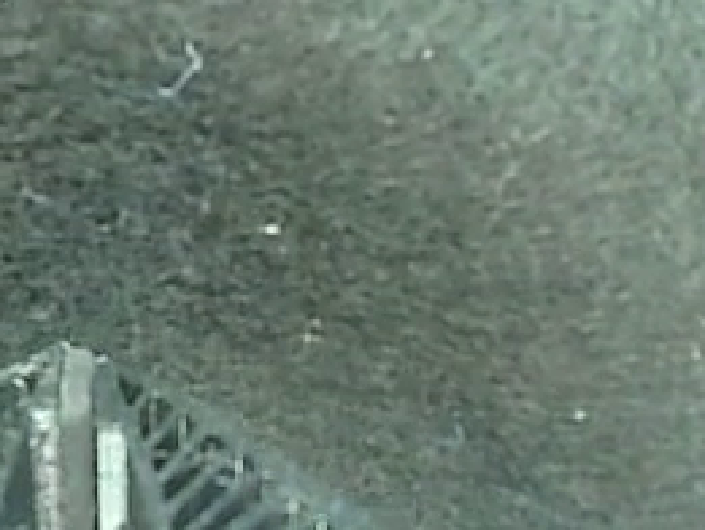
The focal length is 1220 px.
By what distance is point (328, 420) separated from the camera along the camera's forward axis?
139mm

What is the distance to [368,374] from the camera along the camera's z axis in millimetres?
140

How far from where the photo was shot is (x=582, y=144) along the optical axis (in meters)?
0.146

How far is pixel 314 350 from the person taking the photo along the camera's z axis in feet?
0.450

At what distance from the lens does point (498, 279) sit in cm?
14.4

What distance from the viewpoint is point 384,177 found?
13.8 centimetres

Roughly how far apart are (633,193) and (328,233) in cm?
3.7

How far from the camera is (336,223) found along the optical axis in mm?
137

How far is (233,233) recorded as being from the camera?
133 millimetres

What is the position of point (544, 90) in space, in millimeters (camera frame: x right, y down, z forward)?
(21, -20, 143)

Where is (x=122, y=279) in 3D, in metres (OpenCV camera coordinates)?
(-0.024, 0.002, 0.129)

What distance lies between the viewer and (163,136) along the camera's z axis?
12.8 centimetres

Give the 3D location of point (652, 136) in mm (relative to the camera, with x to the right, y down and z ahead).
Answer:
(34, -15, 149)
